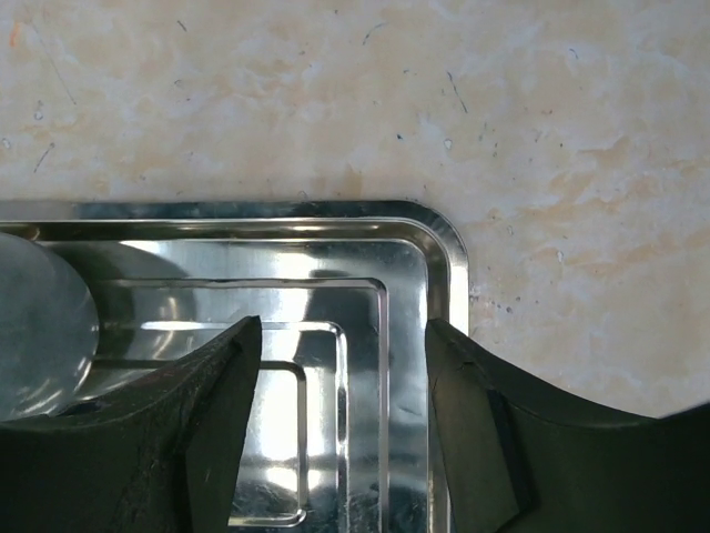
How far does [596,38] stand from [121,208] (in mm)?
265

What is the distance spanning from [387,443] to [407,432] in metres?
0.01

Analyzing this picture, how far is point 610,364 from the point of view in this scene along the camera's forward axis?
229 millimetres

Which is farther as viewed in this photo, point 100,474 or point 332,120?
point 332,120

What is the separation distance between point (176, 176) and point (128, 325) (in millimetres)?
85

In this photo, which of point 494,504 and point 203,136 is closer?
point 494,504

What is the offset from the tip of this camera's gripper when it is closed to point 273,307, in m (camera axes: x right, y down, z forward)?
(-0.039, -0.001, 0.082)

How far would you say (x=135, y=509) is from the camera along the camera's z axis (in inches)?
2.50

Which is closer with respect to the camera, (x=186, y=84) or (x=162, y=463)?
(x=162, y=463)

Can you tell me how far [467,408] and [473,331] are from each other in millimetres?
138

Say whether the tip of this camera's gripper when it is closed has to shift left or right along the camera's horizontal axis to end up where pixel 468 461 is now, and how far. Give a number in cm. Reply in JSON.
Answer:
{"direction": "right", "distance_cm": 2.9}

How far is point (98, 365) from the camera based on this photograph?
0.23 metres

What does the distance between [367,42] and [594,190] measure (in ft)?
0.47

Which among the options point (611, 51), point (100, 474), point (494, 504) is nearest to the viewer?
point (100, 474)

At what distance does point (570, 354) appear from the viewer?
0.752ft

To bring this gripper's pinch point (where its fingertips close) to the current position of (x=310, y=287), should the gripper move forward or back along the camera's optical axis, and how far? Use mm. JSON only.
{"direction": "forward", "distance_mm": 82}

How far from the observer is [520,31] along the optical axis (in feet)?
0.75

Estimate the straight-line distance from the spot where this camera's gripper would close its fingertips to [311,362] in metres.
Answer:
0.09

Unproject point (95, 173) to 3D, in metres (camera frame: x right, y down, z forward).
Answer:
(-0.140, -0.052, 0.233)

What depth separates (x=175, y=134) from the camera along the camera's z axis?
0.762 ft

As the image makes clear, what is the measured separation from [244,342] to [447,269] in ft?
0.41

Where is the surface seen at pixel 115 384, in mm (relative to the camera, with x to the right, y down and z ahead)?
(-129, 62, 233)

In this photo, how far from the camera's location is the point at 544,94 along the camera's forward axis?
0.751 ft

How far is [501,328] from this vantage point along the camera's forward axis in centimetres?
23.0

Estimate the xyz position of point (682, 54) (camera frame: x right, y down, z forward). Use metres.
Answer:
(0.174, -0.114, 0.228)

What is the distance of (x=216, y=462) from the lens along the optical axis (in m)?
0.10

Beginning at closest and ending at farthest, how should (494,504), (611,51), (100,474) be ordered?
1. (100,474)
2. (494,504)
3. (611,51)
